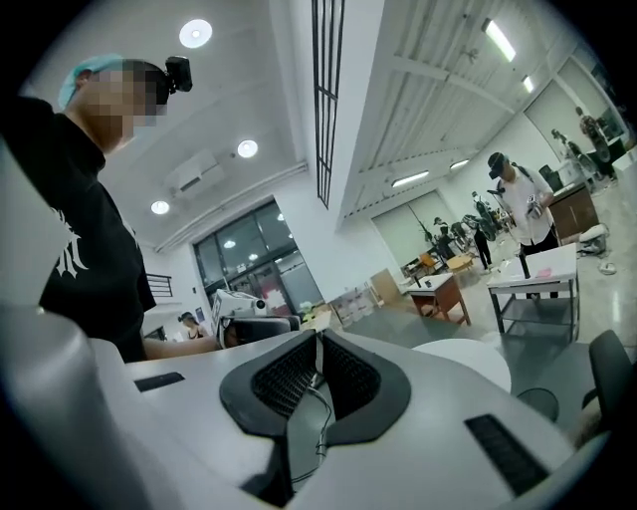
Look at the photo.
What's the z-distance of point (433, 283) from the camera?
About 1.61m.
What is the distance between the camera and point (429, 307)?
About 2.02m.
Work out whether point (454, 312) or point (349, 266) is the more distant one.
Point (349, 266).
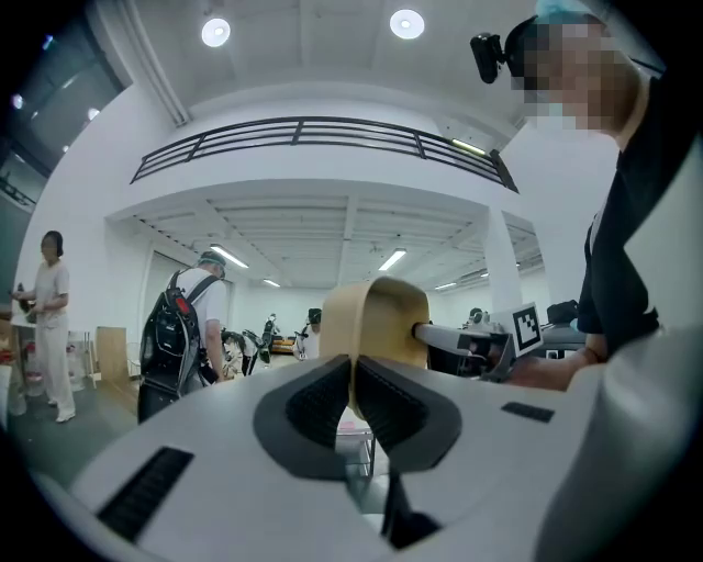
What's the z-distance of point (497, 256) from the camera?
About 1.42m.
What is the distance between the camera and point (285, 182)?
About 1.28m.
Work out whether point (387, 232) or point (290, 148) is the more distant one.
Point (387, 232).
